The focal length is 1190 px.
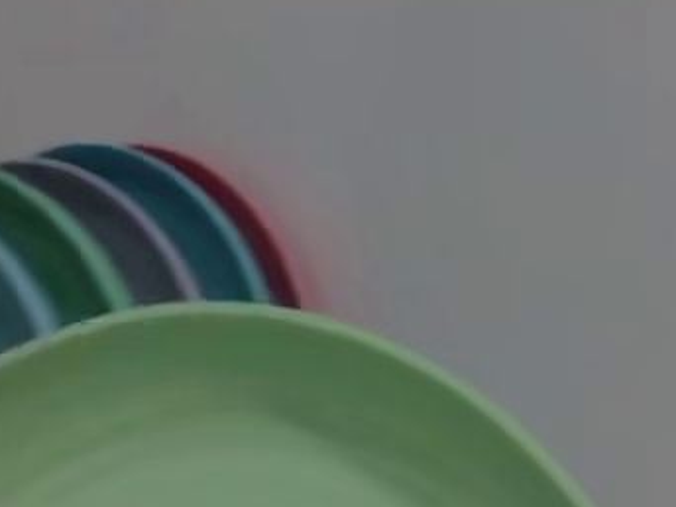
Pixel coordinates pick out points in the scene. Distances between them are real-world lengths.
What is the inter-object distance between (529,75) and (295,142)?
0.114 m

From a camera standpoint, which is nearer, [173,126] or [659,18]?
[659,18]

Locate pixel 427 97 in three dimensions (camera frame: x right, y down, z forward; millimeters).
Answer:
(37, -64, 486)

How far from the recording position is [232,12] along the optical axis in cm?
53.0

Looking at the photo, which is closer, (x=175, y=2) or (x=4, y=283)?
(x=4, y=283)

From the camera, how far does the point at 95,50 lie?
0.576 meters

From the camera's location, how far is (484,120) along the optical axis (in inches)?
18.68

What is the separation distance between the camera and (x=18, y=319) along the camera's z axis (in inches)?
16.09

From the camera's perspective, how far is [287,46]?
1.699ft

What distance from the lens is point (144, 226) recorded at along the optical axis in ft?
1.579

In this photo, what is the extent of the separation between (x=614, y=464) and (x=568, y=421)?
24 mm

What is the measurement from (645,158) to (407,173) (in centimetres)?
10.3

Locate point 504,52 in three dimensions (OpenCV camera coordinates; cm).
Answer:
(6.5, -8.0, 46.5)

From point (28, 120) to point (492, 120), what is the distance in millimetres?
252

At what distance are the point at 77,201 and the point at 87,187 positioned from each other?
0.044 feet

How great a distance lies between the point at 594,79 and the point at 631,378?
0.381 feet

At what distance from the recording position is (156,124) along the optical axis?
0.565 m

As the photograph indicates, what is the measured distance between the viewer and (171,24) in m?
0.550

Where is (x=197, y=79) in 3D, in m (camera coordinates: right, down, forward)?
(-0.064, -0.080, 0.547)

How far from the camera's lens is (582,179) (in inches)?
17.98
